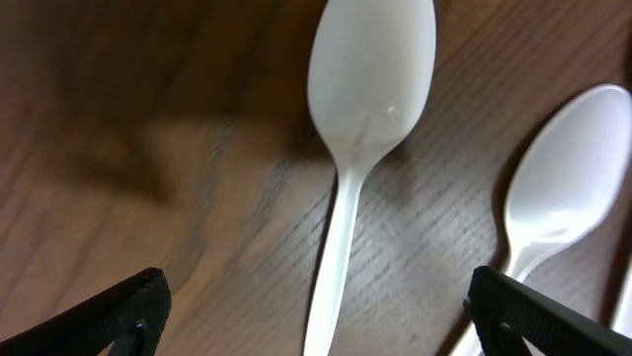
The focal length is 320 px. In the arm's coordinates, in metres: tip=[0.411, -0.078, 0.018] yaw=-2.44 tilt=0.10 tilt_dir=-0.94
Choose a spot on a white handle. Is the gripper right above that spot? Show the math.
White handle: at (334, 261)
Where the gripper would land: (312, 243)
Offset right in the image ≈ 0.008 m
Offset up in the image ≈ -0.007 m
Image right, in the arm's axes = (cos(yaw), sin(yaw)) = (cos(-2.44), sin(-2.44)) = (-0.764, -0.645)
Image up, in the arm's axes = (-sin(yaw), cos(yaw)) = (0.645, -0.764)
Move = offset right · image right + offset up · image up = 0.008 · (-0.764, -0.645) + (-0.007) · (0.645, -0.764) = (-0.011, 0.000) m
Goal = tip + move = (0.411, -0.078) + (-0.011, 0.000) = (0.400, -0.078) m
Length of the move = √((-0.011)² + 0.000²) = 0.011 m
Lined up (within 0.02 m)? 0.011 < 0.02, so yes
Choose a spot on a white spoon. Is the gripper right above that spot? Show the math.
White spoon: at (371, 62)
Where the gripper would land: (312, 243)
Offset right in the image ≈ 0.018 m
Offset up in the image ≈ 0.065 m
Image right, in the arm's axes = (cos(yaw), sin(yaw)) = (cos(-2.44), sin(-2.44)) = (-0.764, -0.645)
Image up, in the arm's axes = (-sin(yaw), cos(yaw)) = (0.645, -0.764)
Move = offset right · image right + offset up · image up = 0.018 · (-0.764, -0.645) + 0.065 · (0.645, -0.764) = (0.028, -0.061) m
Goal = tip + move = (0.411, -0.078) + (0.028, -0.061) = (0.439, -0.139) m
Length of the move = √(0.028² + (-0.061)²) = 0.067 m
Lined up (within 0.02 m)? 0.067 ≥ 0.02, so no
